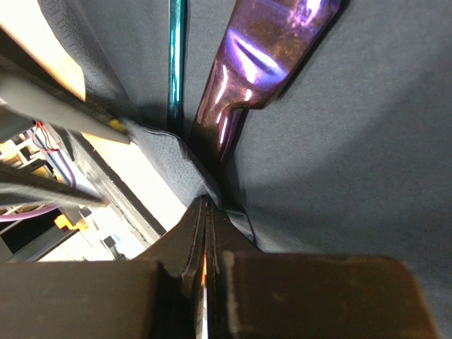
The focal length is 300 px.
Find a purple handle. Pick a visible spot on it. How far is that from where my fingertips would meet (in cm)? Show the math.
Where the fingertips would meet: pixel (204, 203), depth: about 14.9 cm
Purple handle: pixel (275, 27), depth: about 6.3 cm
Ahead = object depth - fingertip depth = 6.3 - 14.9 = -8.6 cm
Right of the fingertips: about 1.5 cm
Down from the fingertips: about -4.6 cm
Distance = sqrt(ahead^2 + right^2 + down^2) = sqrt((-8.6)^2 + 1.5^2 + (-4.6)^2) = 9.9 cm
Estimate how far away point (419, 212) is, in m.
0.07
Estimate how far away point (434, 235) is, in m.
0.07
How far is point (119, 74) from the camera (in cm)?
14.2
